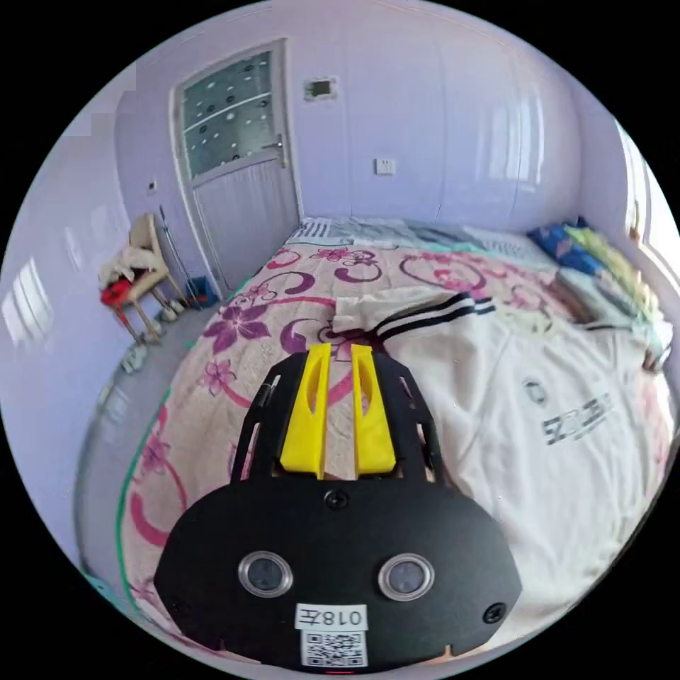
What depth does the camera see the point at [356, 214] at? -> 53.6in
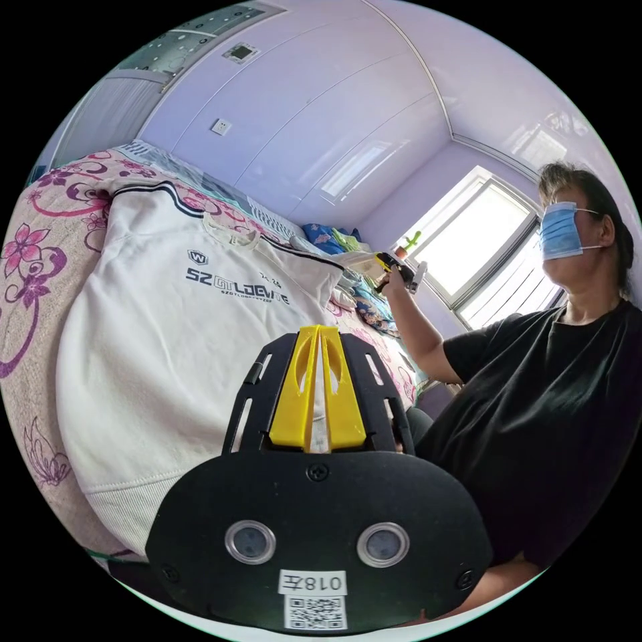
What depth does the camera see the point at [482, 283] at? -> 61.8in
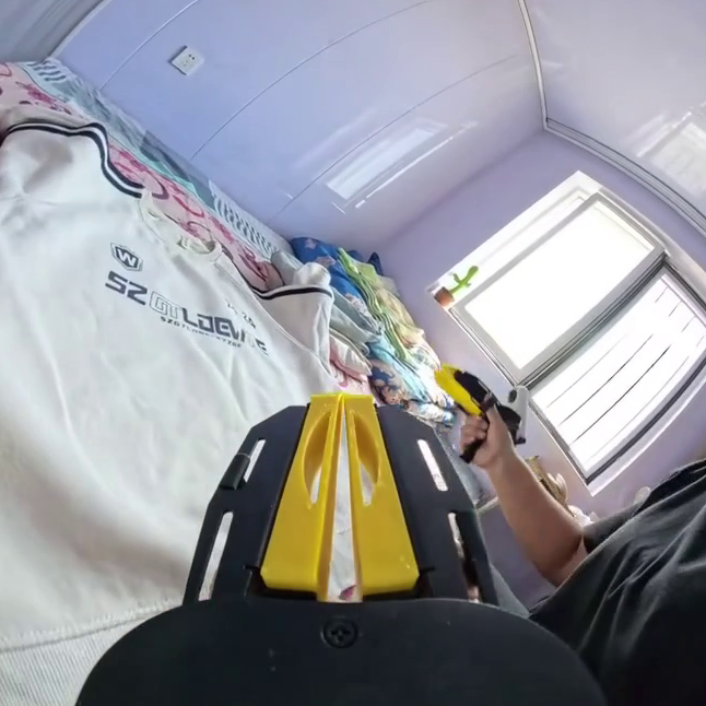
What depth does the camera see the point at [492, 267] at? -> 88.0in
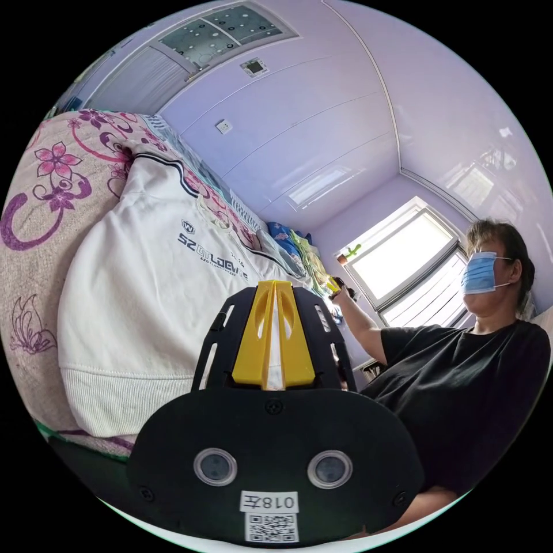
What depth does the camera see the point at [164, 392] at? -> 6.1in
